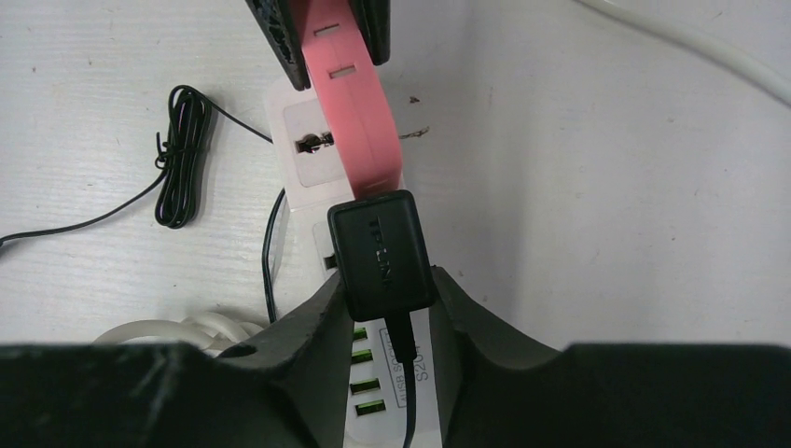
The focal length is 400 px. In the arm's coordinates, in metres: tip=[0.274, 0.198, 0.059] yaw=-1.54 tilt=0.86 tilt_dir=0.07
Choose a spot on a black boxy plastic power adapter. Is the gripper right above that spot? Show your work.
Black boxy plastic power adapter: pixel (380, 246)
Spot straight below the gripper: (392, 275)
Error right in the picture ≈ -0.002 m
Error up in the picture ≈ 0.013 m
Picture right, in the arm's axes = (cos(yaw), sin(yaw)) = (cos(-1.54), sin(-1.54)) = (0.031, -1.000)
Picture up, in the arm's axes = (-sin(yaw), cos(yaw)) = (1.000, 0.031)
Move = error right * picture right + error up * picture up = -0.002 * (0.031, -1.000) + 0.013 * (1.000, 0.031) = (0.013, 0.002) m
Target = tip + move = (0.274, 0.198) + (0.013, 0.002) = (0.287, 0.200) m
Distance to move = sqrt(0.013^2 + 0.002^2) = 0.013 m
Lined up (within 0.02 m)? 0.013 < 0.02, so yes
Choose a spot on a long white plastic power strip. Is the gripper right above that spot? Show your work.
Long white plastic power strip: pixel (302, 140)
Spot straight below the gripper: (392, 275)
Error right in the picture ≈ -0.038 m
Error up in the picture ≈ 0.054 m
Picture right, in the arm's axes = (cos(yaw), sin(yaw)) = (cos(-1.54), sin(-1.54)) = (0.031, -1.000)
Picture up, in the arm's axes = (-sin(yaw), cos(yaw)) = (1.000, 0.031)
Move = error right * picture right + error up * picture up = -0.038 * (0.031, -1.000) + 0.054 * (1.000, 0.031) = (0.053, 0.040) m
Target = tip + move = (0.274, 0.198) + (0.053, 0.040) = (0.327, 0.238) m
Distance to move = sqrt(0.053^2 + 0.040^2) = 0.066 m
Lined up (within 0.02 m)? 0.066 >= 0.02, so no
